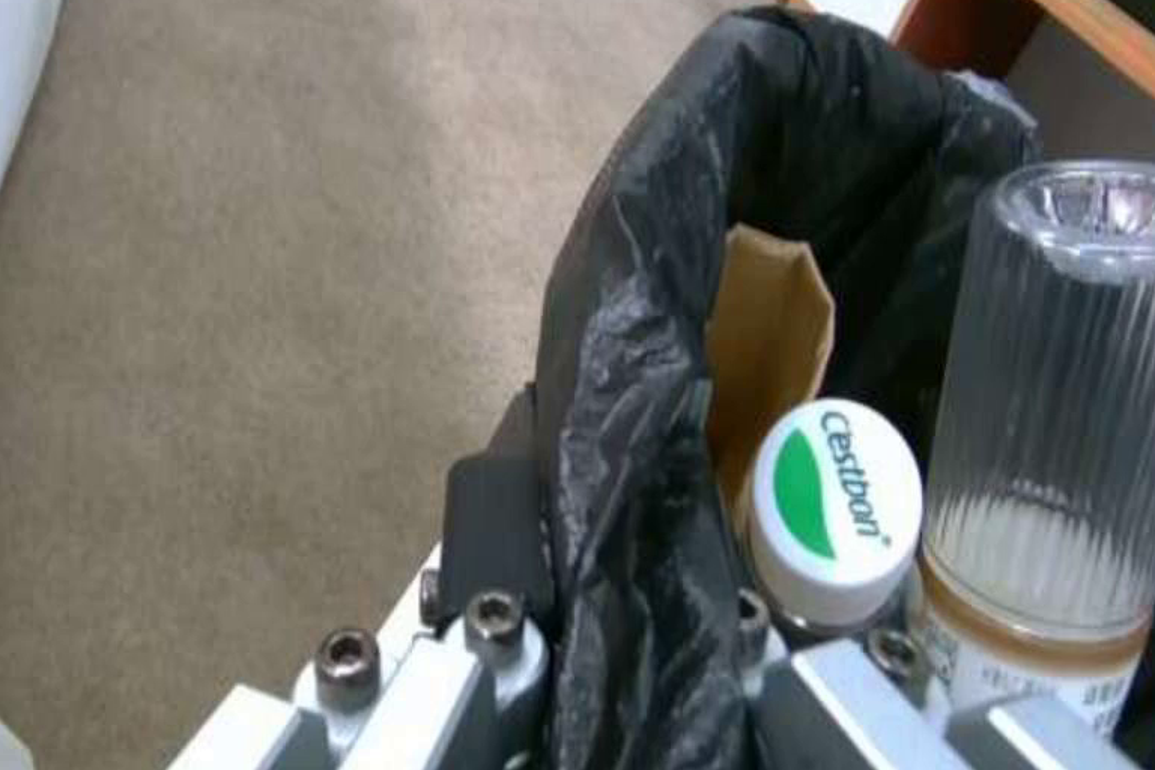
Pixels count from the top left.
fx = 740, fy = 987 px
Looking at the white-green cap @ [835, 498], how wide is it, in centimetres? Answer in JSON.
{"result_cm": 2.8}
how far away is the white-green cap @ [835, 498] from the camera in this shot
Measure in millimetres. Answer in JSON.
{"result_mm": 128}
